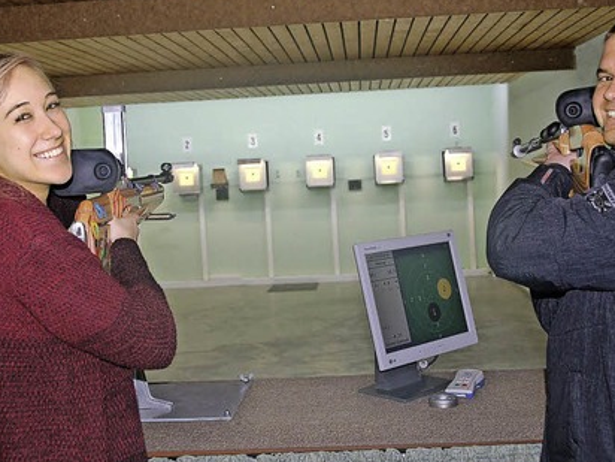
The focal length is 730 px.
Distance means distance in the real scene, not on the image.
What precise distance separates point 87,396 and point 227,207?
7.29 m

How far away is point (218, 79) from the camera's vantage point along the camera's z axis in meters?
5.11

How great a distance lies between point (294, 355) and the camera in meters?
5.45

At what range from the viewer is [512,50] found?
16.1 ft

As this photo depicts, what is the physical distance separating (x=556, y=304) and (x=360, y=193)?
7.07m

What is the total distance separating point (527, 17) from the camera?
368cm

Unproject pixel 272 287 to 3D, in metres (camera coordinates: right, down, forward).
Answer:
(-0.39, 0.63, 8.11)

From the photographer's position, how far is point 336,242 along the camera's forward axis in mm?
8212

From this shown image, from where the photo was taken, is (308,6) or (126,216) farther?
(308,6)

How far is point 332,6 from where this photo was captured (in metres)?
3.30

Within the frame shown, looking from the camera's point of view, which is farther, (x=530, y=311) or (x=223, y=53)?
(x=530, y=311)

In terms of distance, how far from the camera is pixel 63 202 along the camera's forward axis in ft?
4.86

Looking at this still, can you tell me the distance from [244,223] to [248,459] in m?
6.65

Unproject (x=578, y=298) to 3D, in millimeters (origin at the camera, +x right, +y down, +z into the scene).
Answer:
(436, 108, 1154)

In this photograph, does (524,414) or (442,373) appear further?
(442,373)

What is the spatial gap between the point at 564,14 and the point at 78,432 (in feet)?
10.9

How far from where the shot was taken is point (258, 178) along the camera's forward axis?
8276mm

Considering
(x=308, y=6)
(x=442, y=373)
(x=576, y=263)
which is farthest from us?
(x=308, y=6)

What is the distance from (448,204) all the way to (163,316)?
7.25m

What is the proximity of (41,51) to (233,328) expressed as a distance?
10.3 feet

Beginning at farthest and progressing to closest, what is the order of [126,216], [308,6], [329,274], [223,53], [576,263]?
[329,274] > [223,53] > [308,6] > [126,216] > [576,263]

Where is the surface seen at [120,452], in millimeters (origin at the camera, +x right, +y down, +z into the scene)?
(-303, 358, 1189)

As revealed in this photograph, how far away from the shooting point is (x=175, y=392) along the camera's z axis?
2.15 m
